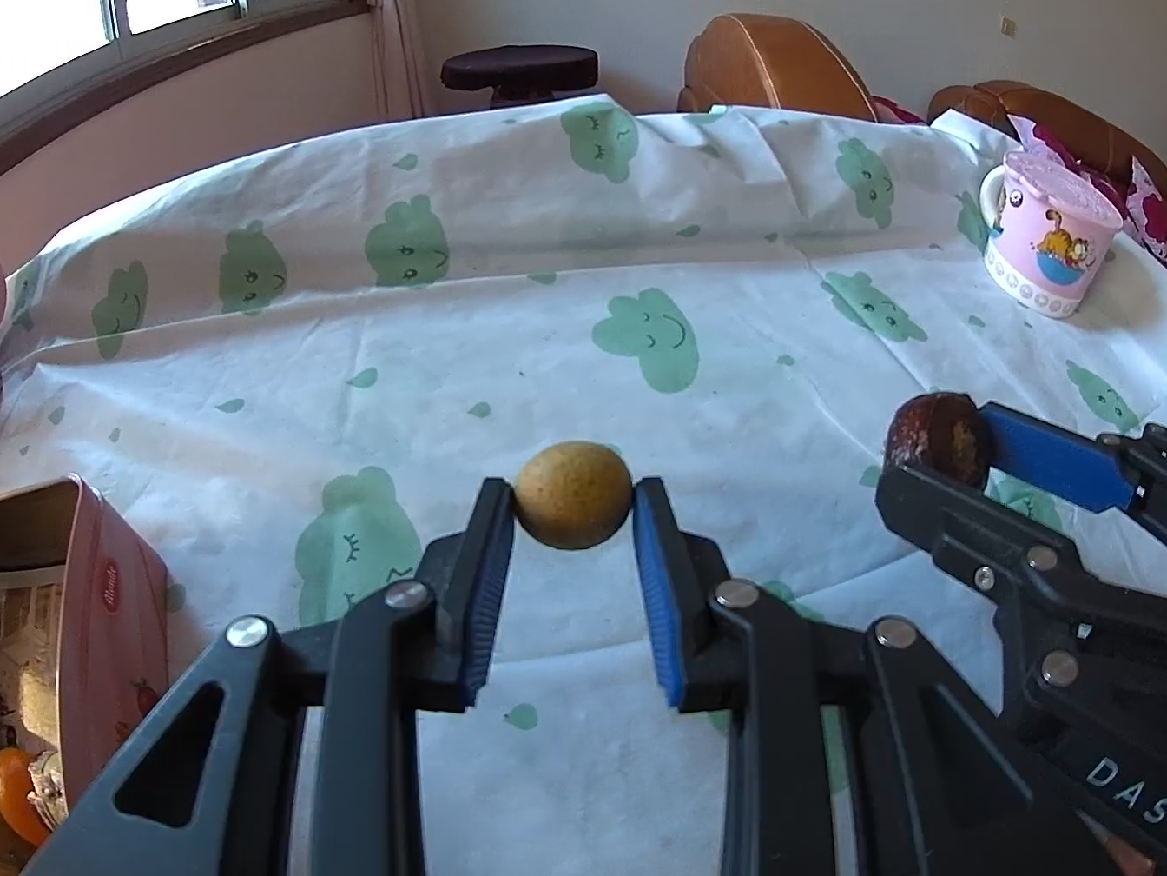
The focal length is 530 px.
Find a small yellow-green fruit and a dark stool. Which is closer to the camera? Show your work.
Small yellow-green fruit: at (575, 488), depth ≈ 11.0 cm
Dark stool: at (526, 73), depth ≈ 166.3 cm
Compare the depths: 11.0 < 166.3
Closer to the camera: small yellow-green fruit
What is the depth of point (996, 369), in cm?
20.8
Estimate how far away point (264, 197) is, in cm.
25.0
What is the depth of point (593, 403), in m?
0.199
